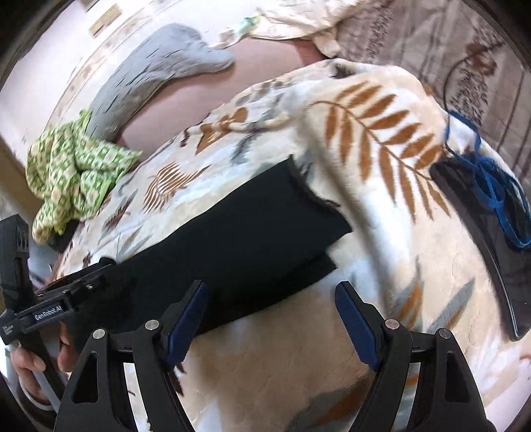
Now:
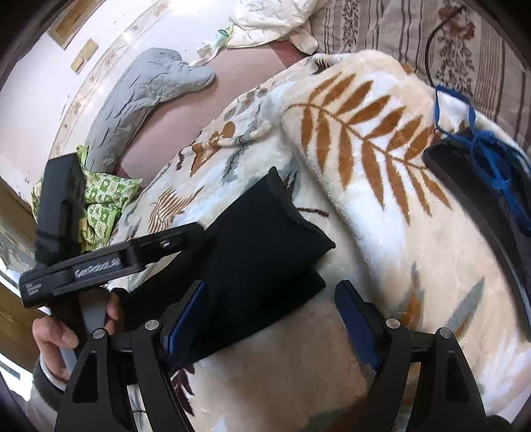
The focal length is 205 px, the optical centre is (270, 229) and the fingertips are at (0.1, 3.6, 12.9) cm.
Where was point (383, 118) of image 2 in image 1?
[400, 130]
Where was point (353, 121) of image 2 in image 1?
[373, 126]
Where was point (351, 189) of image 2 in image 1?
[369, 184]
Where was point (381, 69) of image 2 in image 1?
[404, 86]
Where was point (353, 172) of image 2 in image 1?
[371, 170]
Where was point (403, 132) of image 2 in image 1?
[416, 145]
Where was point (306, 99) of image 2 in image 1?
[333, 99]
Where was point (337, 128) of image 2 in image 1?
[359, 130]
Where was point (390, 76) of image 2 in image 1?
[412, 94]
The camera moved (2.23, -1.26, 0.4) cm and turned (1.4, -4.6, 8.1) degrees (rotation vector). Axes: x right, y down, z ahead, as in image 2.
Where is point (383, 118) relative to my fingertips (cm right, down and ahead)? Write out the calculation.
Match in image 1: (400, 130)
Lens distortion: too large to triangulate
Depth by eye ≈ 12.7 cm
Right of the camera ≈ 9.0 cm
Down from the camera ≈ -8.8 cm
From the fingertips = (right, down, depth) - fingertips = (9.0, -8.8, 12.7) - (0.1, 3.6, 12.9) = (8.9, -12.4, -0.2) cm
Would closing now pinch that exact spot? no
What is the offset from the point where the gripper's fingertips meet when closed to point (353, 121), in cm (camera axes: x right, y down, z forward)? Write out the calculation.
Match in image 1: (373, 126)
Lens distortion: too large to triangulate
Depth by eye ≈ 13.3 cm
Right of the camera ≈ 6.4 cm
Down from the camera ≈ -8.3 cm
From the fingertips = (right, down, depth) - fingertips = (6.4, -8.3, 13.3) - (0.1, 3.6, 12.9) = (6.3, -11.9, 0.4) cm
Would closing now pinch that exact spot? no
